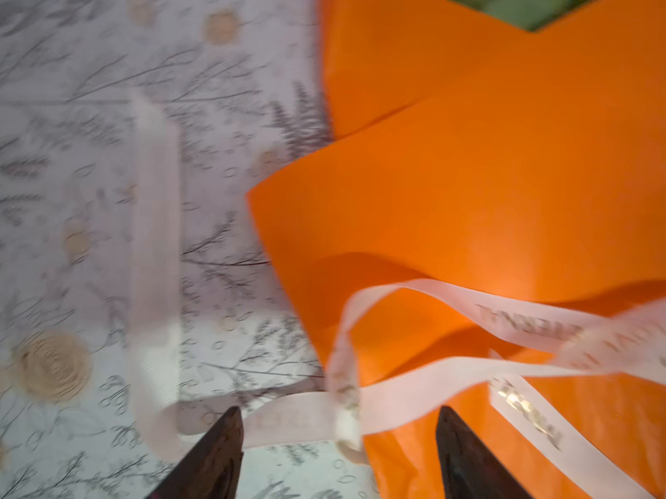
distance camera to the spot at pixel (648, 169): 15.4 cm.
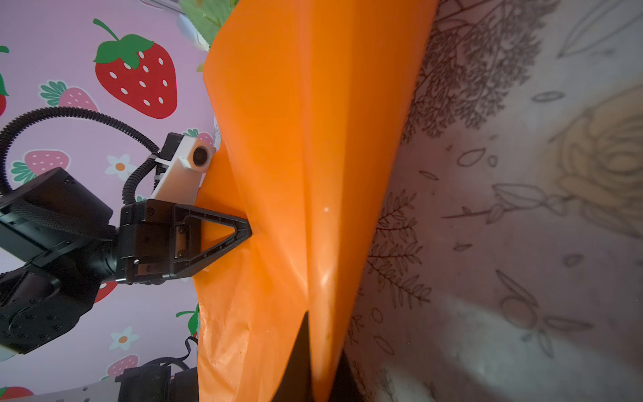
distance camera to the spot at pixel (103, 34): 53.6 cm.
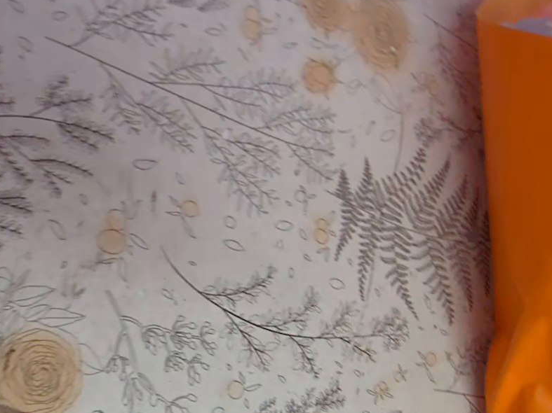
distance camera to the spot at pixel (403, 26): 32.4 cm.
